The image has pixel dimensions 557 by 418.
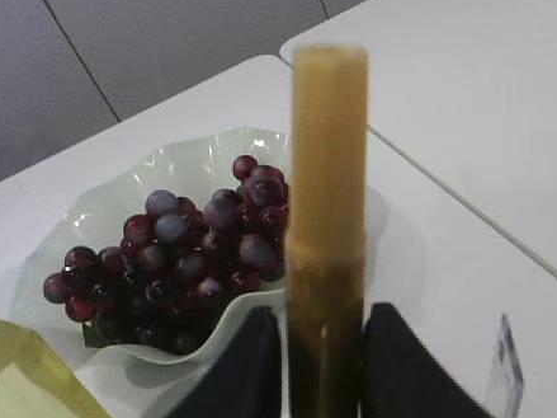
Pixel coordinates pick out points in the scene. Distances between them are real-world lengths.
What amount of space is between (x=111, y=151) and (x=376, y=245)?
36.3 cm

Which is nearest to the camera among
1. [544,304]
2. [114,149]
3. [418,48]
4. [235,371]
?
[235,371]

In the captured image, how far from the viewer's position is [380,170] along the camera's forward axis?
47.5 cm

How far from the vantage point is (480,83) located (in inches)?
20.54

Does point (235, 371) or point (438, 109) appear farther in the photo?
point (438, 109)

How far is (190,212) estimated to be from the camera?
1.199 feet

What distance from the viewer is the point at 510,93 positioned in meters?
0.49

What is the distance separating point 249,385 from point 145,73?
1.02 m

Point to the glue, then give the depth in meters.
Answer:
(329, 165), 0.096 meters

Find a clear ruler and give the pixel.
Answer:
(504, 370)

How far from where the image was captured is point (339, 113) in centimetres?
9.3

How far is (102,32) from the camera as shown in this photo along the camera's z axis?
3.275 ft

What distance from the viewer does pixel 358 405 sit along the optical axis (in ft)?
0.38

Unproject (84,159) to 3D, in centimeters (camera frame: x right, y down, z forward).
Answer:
(-20.5, -5.3, 68.0)

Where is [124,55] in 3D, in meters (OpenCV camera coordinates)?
(-0.247, -0.249, 1.027)

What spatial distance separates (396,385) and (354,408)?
2.9 centimetres

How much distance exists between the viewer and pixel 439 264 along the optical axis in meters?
0.38

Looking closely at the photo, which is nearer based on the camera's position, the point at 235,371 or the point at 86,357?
the point at 235,371

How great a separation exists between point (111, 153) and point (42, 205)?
86mm
